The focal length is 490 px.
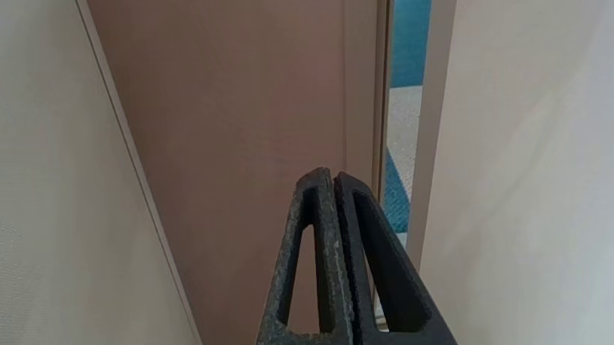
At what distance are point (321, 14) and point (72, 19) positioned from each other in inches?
10.54

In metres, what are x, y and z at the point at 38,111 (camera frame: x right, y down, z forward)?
(-0.179, -0.040, 0.323)

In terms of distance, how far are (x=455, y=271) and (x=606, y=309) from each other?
335mm

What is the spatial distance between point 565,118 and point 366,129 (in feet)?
0.775

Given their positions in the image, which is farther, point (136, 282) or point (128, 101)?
point (128, 101)

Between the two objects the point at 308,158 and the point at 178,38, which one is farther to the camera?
the point at 308,158

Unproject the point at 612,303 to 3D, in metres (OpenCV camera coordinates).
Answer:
(0.460, 0.198, 0.748)

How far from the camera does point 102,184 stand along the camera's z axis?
1.384 ft

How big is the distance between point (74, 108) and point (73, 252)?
0.114 metres

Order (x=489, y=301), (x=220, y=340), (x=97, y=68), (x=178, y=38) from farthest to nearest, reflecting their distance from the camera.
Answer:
1. (x=220, y=340)
2. (x=489, y=301)
3. (x=178, y=38)
4. (x=97, y=68)

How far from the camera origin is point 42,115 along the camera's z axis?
329mm

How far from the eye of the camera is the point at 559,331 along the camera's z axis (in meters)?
0.767

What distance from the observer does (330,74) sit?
2.000 feet

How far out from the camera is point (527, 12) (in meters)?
0.411

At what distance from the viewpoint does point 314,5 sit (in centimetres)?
55.4

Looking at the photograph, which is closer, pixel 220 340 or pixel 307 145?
pixel 307 145

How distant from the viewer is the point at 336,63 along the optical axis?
603 millimetres

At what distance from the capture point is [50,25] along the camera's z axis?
358 millimetres

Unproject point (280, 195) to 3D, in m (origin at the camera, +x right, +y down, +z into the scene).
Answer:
(-0.039, 0.034, 0.711)

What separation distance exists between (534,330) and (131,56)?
0.678m

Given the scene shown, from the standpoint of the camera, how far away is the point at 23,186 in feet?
0.966

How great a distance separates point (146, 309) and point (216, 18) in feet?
1.050

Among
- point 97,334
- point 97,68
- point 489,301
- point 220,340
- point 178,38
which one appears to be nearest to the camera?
point 97,334
